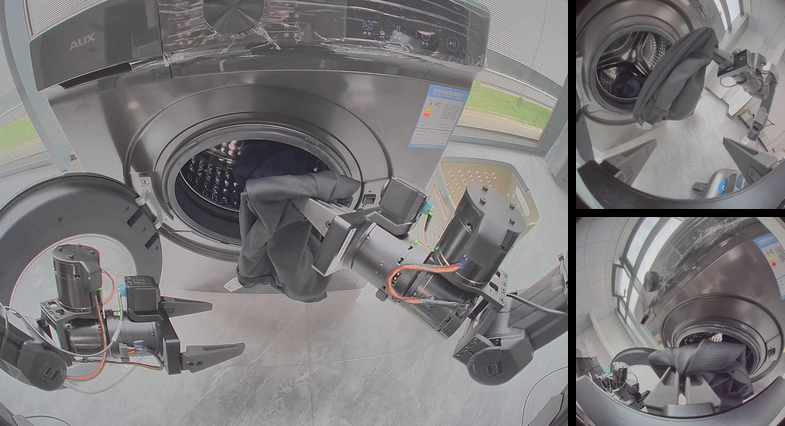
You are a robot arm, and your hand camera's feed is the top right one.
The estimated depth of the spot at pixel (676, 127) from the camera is 70.4 cm.
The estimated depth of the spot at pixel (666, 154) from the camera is 47.1 cm.
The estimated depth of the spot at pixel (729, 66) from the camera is 13.0 cm.
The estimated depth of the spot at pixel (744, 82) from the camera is 13.9 cm.
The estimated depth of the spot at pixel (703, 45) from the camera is 9.5 cm.
